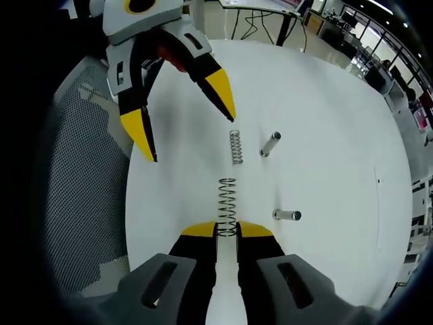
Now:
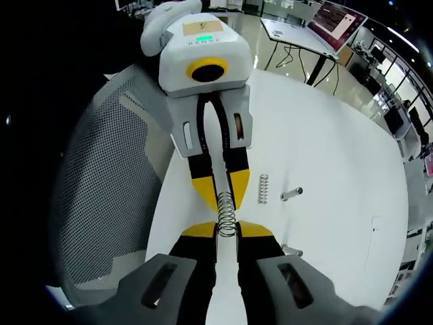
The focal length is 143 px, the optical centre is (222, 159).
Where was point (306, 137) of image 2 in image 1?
[278, 88]
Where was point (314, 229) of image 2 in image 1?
[311, 185]
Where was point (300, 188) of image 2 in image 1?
[276, 133]
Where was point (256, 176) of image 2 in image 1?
[225, 134]
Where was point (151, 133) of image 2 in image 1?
[111, 117]
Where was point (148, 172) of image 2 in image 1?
[115, 158]
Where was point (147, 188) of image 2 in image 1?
[117, 175]
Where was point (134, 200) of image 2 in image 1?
[105, 190]
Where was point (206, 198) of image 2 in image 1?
[150, 153]
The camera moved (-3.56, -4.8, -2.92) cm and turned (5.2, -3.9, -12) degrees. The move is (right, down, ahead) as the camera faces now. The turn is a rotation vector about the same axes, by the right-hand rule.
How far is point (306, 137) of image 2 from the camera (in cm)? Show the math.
Match in image 1: (278, 88)
Lens distortion: too large to triangulate
Estimated depth ≈ 30.7 cm
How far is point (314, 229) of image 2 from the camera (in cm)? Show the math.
Match in image 1: (311, 185)
Lens distortion: too large to triangulate
Estimated depth ≈ 21.8 cm
